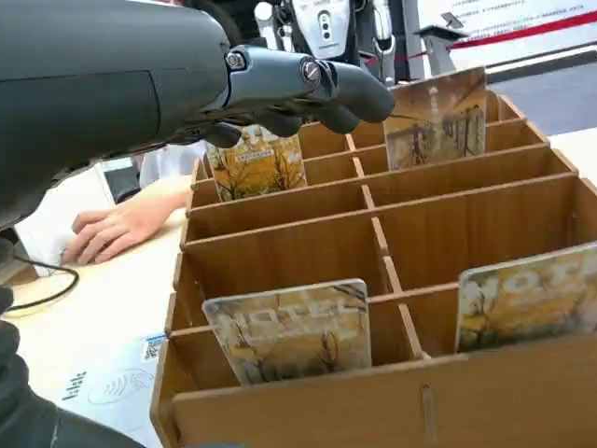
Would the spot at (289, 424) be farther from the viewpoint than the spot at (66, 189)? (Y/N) N
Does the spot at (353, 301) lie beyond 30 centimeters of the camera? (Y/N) N
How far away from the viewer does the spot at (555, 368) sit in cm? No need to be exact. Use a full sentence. The camera's distance to the spot at (555, 368) comes out to 14 centimeters.
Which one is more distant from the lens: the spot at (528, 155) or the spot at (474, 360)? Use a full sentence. In terms of distance to the camera, between the spot at (528, 155) and the spot at (474, 360) the larger belongs to the spot at (528, 155).
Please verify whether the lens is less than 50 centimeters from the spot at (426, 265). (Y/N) Y
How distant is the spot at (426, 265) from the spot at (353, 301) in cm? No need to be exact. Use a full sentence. The straight-line distance between the spot at (353, 301) and the spot at (426, 265) is 9 centimeters.
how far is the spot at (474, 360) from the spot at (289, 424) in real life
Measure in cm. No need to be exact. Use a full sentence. The actual distance between the spot at (289, 424) and the spot at (474, 360) is close to 7 centimeters.
